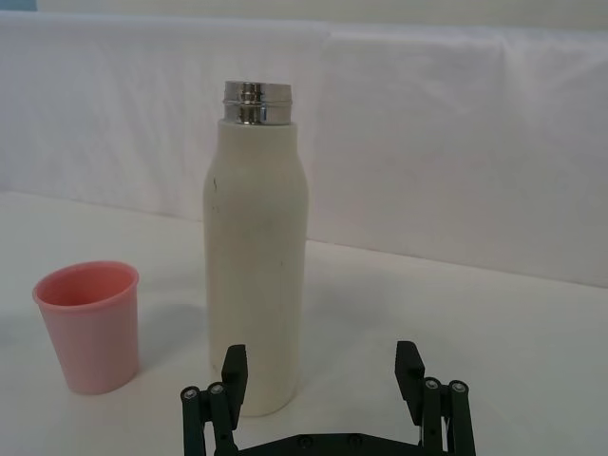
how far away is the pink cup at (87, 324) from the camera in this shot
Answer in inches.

about 9.8 inches

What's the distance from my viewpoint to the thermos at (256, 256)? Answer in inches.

about 8.8 inches

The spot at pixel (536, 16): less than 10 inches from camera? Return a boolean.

false

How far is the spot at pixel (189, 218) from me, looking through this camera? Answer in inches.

about 24.4 inches

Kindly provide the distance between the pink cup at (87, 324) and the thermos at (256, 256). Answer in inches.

about 5.1 inches

